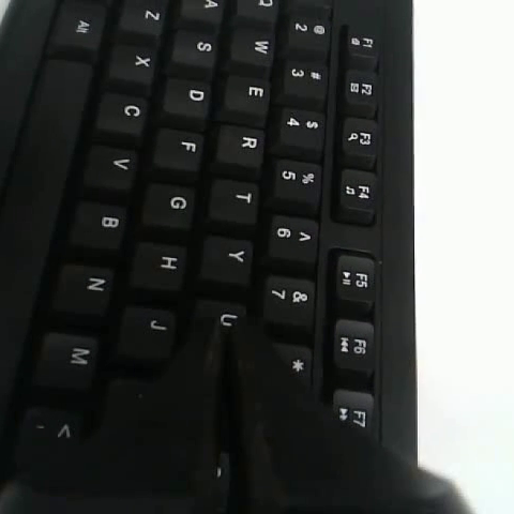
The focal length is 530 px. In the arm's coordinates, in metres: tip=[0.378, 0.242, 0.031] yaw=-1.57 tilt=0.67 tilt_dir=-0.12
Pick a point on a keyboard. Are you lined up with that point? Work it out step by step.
Keyboard: pixel (167, 165)
Where the gripper would land if lowered straight down: (216, 385)
Gap right in the picture: about -0.016 m
Gap up in the picture: about 0.064 m
Picture right, in the arm's axes = (cos(yaw), sin(yaw)) = (cos(-1.57), sin(-1.57)) = (0.001, -1.000)
Picture up, in the arm's axes = (-sin(yaw), cos(yaw)) = (1.000, 0.001)
Move = gap right * picture right + gap up * picture up = -0.016 * (0.001, -1.000) + 0.064 * (1.000, 0.001) = (0.064, 0.016) m
New position = tip + move = (0.378, 0.242) + (0.064, 0.016) = (0.442, 0.258) m
Length of the move = sqrt(0.064^2 + 0.016^2) = 0.066 m
Lined up (within 0.02 m)? 0.066 >= 0.02, so no
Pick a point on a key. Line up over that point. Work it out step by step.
Key: pixel (121, 117)
Where the gripper would land if lowered straight down: (216, 385)
Gap right in the picture: about -0.031 m
Gap up in the picture: about 0.079 m
Picture right, in the arm's axes = (cos(yaw), sin(yaw)) = (cos(-1.57), sin(-1.57)) = (0.001, -1.000)
Picture up, in the arm's axes = (-sin(yaw), cos(yaw)) = (1.000, 0.001)
Move = gap right * picture right + gap up * picture up = -0.031 * (0.001, -1.000) + 0.079 * (1.000, 0.001) = (0.079, 0.031) m
New position = tip + move = (0.378, 0.242) + (0.079, 0.031) = (0.457, 0.273) m
Length of the move = sqrt(0.079^2 + 0.031^2) = 0.085 m
Lined up to begin with (within 0.02 m)? 0.085 >= 0.02, so no
